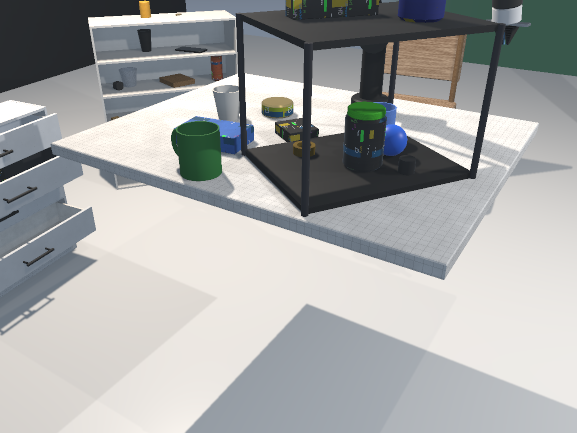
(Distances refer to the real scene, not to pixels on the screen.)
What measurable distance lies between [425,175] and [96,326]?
1361 mm

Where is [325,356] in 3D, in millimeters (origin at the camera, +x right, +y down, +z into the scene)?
(123, 467, 1800)

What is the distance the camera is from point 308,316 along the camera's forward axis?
1.977 metres

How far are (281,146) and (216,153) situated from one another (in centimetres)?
19.0

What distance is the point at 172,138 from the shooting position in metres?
1.123

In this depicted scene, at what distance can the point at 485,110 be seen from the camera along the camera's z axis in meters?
1.025

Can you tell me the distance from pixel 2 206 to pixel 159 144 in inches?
34.67

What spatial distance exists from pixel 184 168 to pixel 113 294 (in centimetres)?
117.9

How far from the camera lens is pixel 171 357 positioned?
5.867ft

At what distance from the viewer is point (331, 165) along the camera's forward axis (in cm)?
112.1

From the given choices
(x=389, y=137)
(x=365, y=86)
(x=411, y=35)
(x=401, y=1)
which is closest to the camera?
(x=411, y=35)

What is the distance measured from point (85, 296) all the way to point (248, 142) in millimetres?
1174

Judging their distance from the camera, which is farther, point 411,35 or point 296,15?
point 296,15

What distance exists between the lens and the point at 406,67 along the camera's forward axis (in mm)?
2746

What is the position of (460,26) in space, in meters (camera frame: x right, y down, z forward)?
(0.295, -0.326, 0.932)

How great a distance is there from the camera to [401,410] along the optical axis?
5.273ft

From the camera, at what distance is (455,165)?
112.4 cm

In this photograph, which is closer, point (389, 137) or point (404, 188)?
point (404, 188)

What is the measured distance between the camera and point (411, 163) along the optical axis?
1.069 metres

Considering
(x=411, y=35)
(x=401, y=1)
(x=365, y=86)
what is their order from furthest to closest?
(x=365, y=86) > (x=401, y=1) > (x=411, y=35)

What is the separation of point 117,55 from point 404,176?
6.773 ft

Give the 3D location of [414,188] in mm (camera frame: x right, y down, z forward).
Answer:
(243, -54, 1046)
